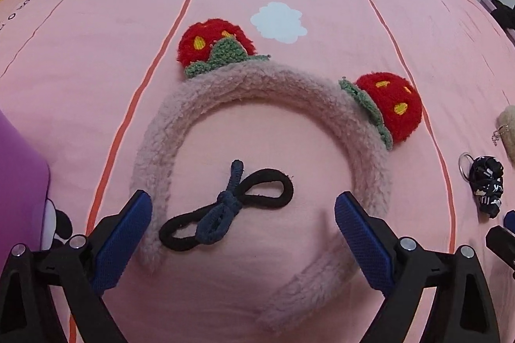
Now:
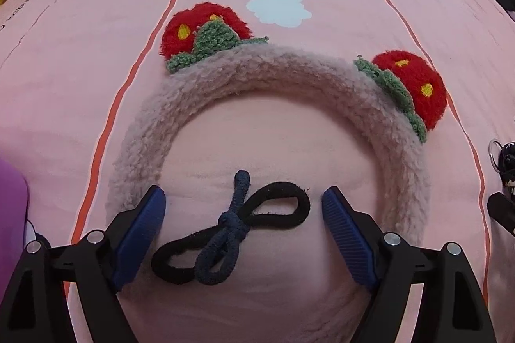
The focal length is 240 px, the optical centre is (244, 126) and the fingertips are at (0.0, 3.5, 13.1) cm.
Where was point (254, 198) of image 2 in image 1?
[247, 181]
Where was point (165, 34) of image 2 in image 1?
[182, 43]
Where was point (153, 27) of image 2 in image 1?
[166, 33]
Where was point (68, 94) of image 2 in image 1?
[86, 88]
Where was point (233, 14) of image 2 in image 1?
[241, 31]
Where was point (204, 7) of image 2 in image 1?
[217, 23]
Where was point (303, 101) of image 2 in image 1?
[294, 110]
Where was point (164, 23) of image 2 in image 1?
[177, 30]
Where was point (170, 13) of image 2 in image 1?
[182, 21]
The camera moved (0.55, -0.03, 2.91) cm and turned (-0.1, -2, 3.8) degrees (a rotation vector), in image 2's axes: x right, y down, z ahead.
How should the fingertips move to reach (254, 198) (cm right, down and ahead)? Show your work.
Match in image 1: (247, 181)
Lens distortion: too large to triangulate
Depth by eye ≈ 10.3 cm
Right of the camera = (x - centre x) × depth / focal length = (254 - 244) × 10.3 / 240 = 0.4 cm
Down from the camera = (y - centre y) × depth / focal length = (198 - 126) × 10.3 / 240 = 3.1 cm
Offset = (right, down, depth) - fingertips = (0.4, 3.1, 10.3) - (0.0, 3.5, 13.1) = (0.4, -0.4, -2.8) cm
Would the fingertips close on that exact spot? maybe
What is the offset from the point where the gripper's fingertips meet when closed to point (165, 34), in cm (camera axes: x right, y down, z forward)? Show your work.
Match in image 1: (182, 43)
Lens distortion: noticeable, but triangulation still works here
With the camera's turn undone = (182, 43) rotated by (0.1, 2, -3.8) degrees = (186, 47)
Disparity in x = 186 - 165 = 21 px
Pixels from centre = 186 - 244 = -58 px
Depth = (focal length × move right - pixels from centre × move ahead) / disparity = (240 × 0.55 - (-58) × 2.91) / 21 = (132 - (-168.78)) / 21 = 300.78 / 21 = 14.3 cm
Right of the camera ≈ -5.2 cm
Down from the camera ≈ -6.1 cm
Offset = (right, down, depth) - fingertips = (-5.2, -6.1, 14.3) - (0.0, 3.5, 13.1) = (-5.2, -9.6, 1.2) cm
Would the fingertips close on that exact spot? no
